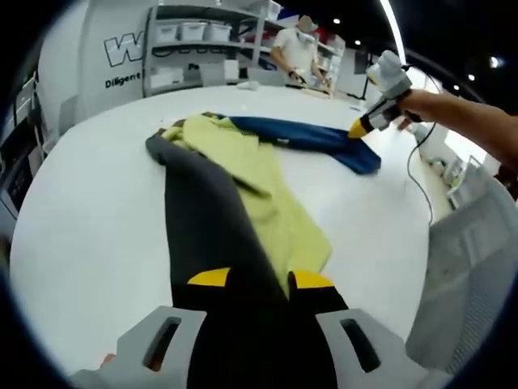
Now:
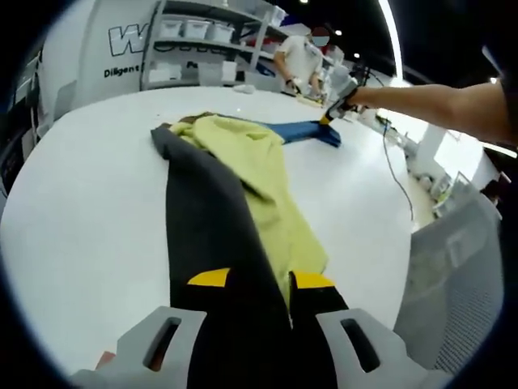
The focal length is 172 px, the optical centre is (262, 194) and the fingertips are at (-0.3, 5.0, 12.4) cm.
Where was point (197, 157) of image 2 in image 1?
[188, 160]
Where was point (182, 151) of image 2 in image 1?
[174, 155]
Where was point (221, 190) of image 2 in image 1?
[214, 189]
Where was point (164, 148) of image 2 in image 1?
[158, 154]
